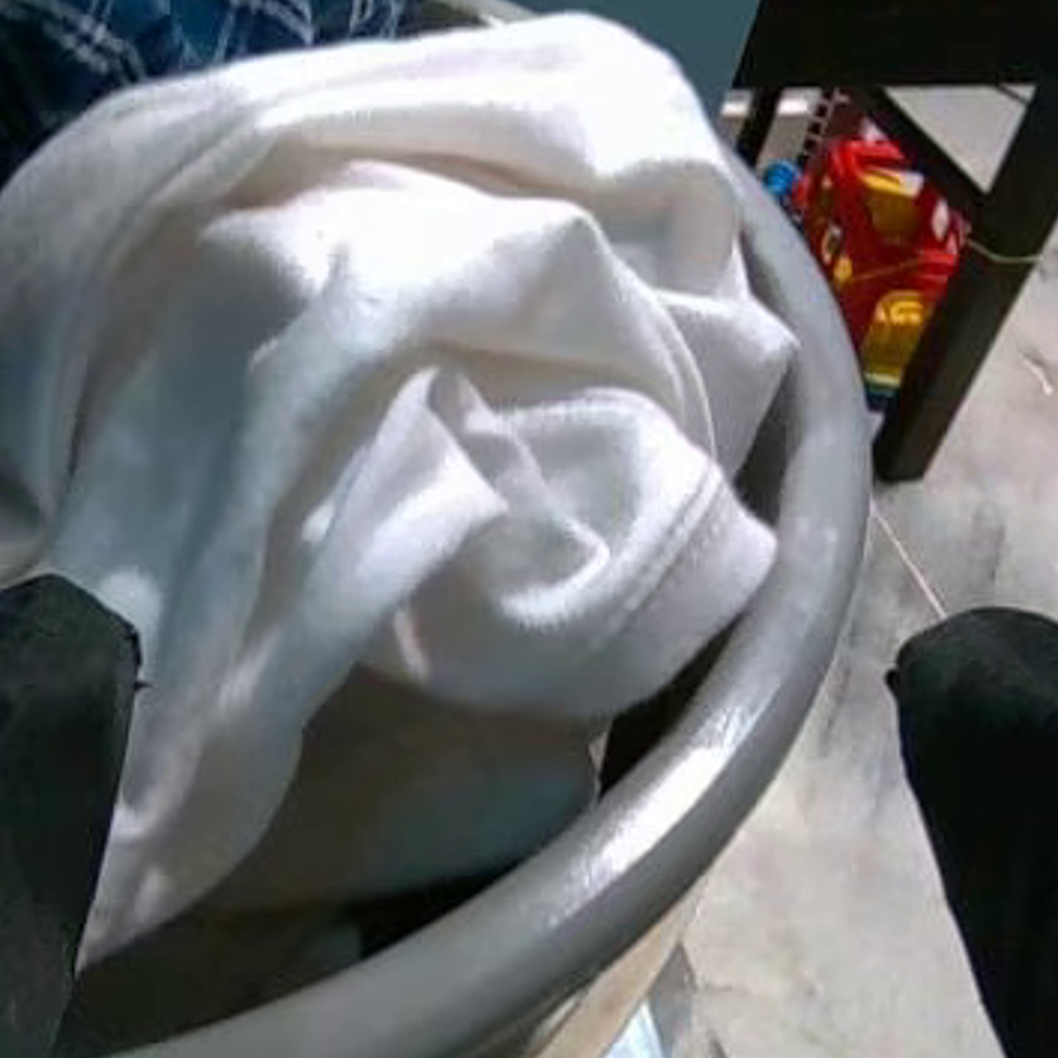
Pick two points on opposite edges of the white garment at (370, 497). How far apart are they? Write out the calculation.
Physical size ≈ 10.8 cm
Endpoints: (267, 57), (459, 871)
Size in pixels = √((459 - 267)² + (871 - 57)²) = 836 px
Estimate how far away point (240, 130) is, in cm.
13.9
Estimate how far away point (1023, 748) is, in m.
0.084
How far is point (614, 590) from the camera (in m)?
0.142
